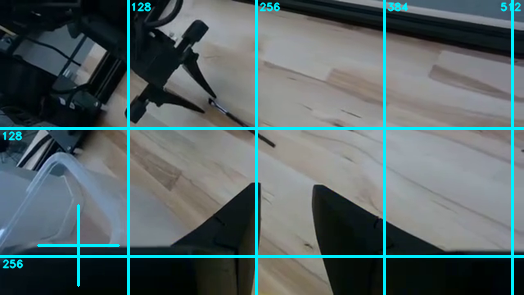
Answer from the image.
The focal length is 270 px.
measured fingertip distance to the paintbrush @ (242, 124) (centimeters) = 31.8
